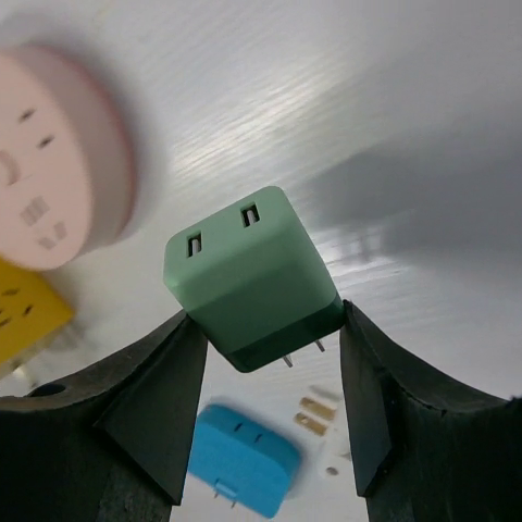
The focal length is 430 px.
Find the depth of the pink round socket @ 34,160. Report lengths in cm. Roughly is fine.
18 centimetres
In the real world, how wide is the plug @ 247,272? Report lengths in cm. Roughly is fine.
4 centimetres
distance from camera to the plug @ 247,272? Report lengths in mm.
115 millimetres
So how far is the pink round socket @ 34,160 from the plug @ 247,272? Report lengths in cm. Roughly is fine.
12 centimetres
